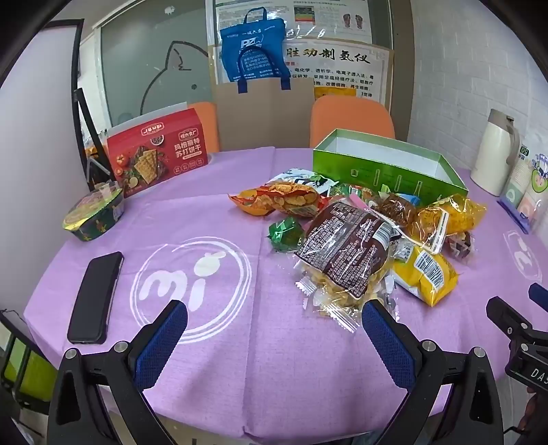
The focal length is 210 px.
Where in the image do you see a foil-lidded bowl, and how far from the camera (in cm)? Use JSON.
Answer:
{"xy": [94, 214], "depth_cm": 26.3}

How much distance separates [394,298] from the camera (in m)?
0.184

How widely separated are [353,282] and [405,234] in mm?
97

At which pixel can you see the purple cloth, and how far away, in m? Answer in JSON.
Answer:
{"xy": [240, 377], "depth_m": 0.142}

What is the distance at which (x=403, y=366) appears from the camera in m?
0.060

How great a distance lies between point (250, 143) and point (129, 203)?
618mm

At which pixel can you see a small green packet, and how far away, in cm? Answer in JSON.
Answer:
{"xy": [286, 233], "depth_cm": 22.4}

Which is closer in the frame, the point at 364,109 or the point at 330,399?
the point at 330,399

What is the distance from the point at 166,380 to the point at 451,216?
34.2 centimetres

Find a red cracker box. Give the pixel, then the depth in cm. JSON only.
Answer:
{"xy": [158, 151], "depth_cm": 38.9}

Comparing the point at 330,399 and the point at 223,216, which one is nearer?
the point at 330,399

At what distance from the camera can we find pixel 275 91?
0.705 metres

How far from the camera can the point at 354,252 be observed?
17.1 centimetres

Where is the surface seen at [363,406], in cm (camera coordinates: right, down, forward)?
(6.8, 12.8, 11.5)

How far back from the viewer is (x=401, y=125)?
3.022ft

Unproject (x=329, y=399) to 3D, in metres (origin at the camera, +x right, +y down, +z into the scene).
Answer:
(0.042, 0.122, 0.124)

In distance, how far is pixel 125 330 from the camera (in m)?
0.168

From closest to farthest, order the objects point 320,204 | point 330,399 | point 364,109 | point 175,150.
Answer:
point 330,399, point 320,204, point 175,150, point 364,109

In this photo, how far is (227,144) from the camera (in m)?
0.849

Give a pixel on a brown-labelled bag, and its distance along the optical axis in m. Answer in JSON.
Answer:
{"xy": [346, 246], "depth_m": 0.175}

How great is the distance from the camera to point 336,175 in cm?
33.0

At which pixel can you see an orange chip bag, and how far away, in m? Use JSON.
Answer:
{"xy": [284, 200], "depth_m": 0.249}

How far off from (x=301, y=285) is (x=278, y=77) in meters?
0.854
